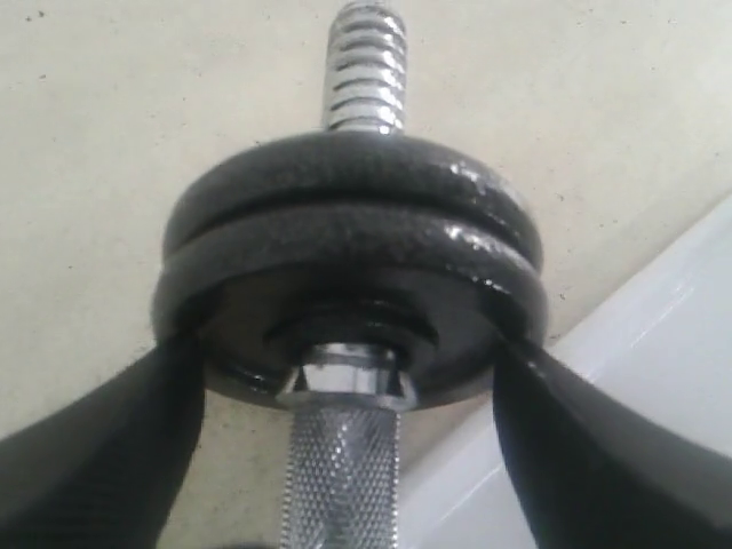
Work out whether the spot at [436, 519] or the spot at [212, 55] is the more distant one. The spot at [212, 55].
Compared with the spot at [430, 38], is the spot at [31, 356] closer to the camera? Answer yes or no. Yes.
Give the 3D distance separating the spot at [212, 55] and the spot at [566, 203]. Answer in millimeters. 147 mm.
